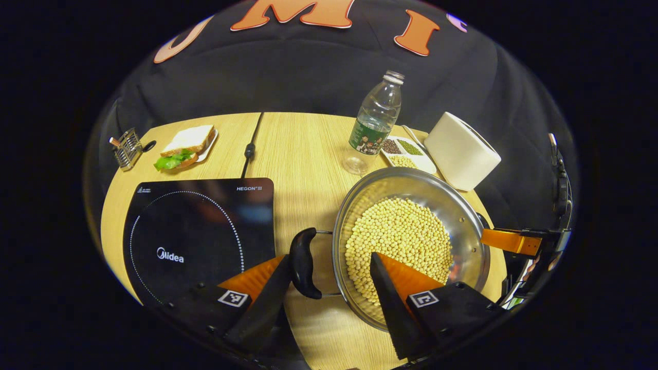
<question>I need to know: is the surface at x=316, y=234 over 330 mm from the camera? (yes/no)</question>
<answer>No</answer>
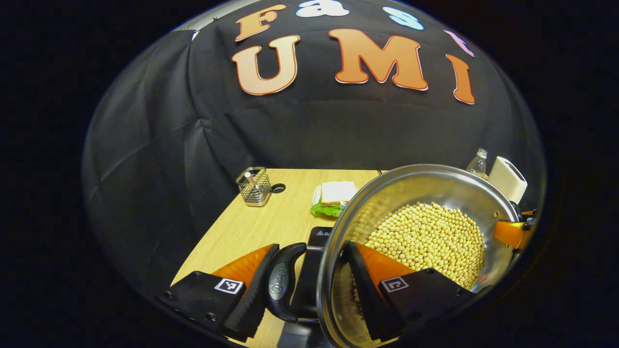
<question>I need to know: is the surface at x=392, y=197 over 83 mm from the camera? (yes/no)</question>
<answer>Yes</answer>
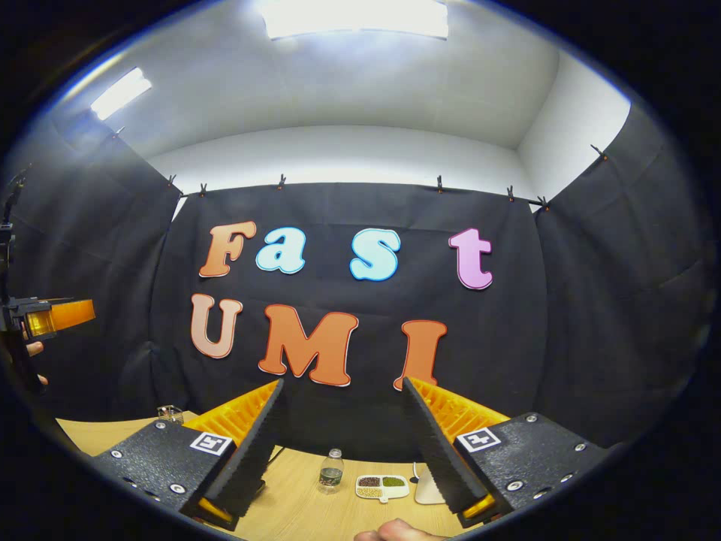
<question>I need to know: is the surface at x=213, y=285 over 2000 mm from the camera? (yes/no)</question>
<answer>No</answer>
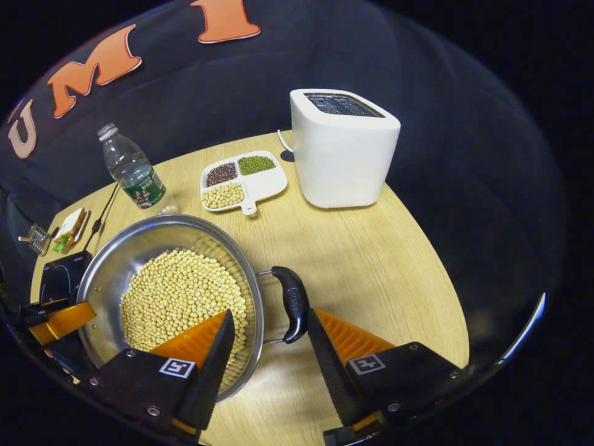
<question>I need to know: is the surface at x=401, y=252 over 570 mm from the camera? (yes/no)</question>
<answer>No</answer>
